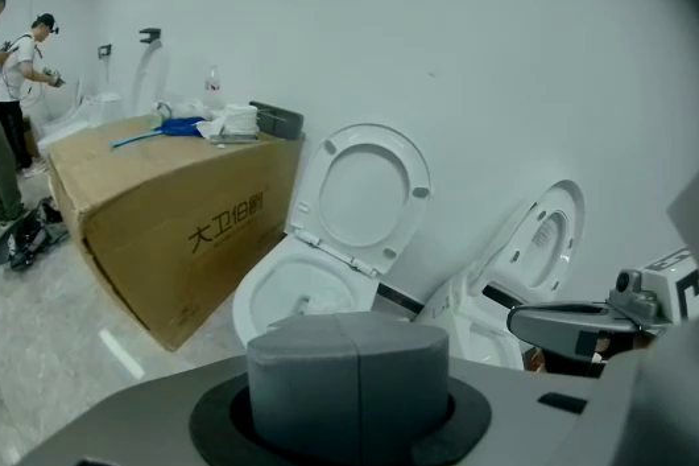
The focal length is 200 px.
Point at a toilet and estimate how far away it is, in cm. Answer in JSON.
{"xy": [362, 197], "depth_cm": 56.0}
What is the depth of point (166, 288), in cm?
45.0
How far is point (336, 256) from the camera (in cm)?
67.5
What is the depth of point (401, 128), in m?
0.667
